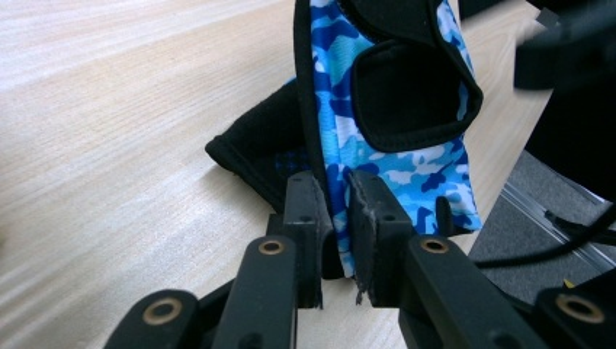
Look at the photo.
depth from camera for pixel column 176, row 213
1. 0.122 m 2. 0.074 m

1.

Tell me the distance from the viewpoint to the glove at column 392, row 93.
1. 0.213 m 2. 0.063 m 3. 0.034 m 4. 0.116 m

4.

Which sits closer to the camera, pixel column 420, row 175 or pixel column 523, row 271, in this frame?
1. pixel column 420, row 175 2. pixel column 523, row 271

1.

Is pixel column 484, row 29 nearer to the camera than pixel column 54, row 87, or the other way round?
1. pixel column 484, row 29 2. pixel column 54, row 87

2.

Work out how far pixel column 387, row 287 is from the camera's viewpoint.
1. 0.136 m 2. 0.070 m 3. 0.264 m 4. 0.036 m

2.

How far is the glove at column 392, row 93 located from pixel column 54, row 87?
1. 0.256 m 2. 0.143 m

2.

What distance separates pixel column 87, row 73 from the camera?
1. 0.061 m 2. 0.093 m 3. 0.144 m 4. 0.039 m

3.

